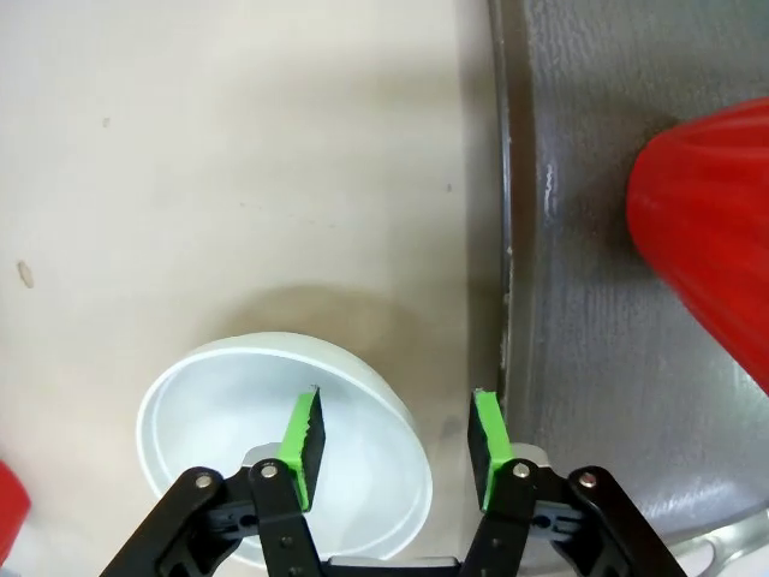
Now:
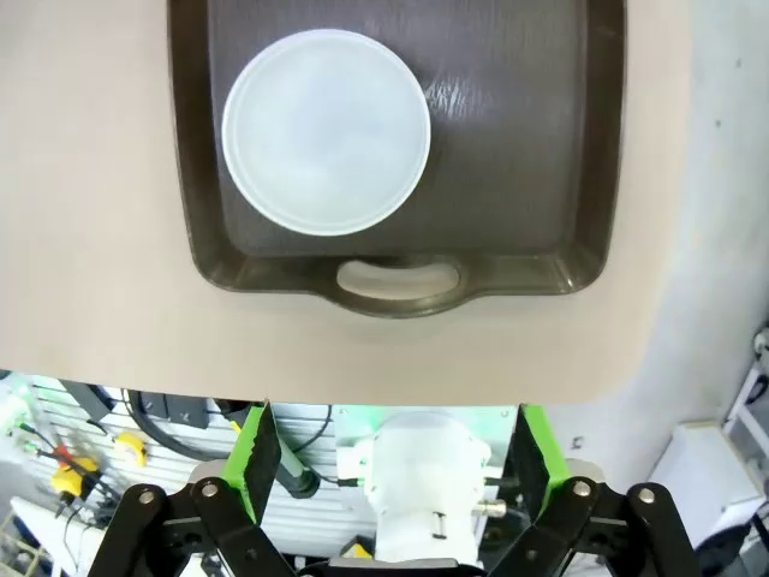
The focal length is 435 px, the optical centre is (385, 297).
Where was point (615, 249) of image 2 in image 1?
out of view
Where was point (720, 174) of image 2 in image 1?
out of view
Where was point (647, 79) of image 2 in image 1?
out of view
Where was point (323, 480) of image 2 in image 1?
out of view
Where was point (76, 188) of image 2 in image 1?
hidden
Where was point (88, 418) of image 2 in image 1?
out of view
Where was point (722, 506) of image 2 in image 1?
out of view
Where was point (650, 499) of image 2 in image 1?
on the gripper
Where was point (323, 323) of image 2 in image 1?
out of view
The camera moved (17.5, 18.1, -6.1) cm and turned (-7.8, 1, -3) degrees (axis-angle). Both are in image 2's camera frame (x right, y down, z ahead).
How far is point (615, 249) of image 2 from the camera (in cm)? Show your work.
Match in image 1: out of view, so can't triangulate
Estimated depth ≈ 29.5 cm
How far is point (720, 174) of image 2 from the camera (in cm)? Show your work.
Match in image 1: out of view, so can't triangulate
Estimated depth ≈ 108.5 cm
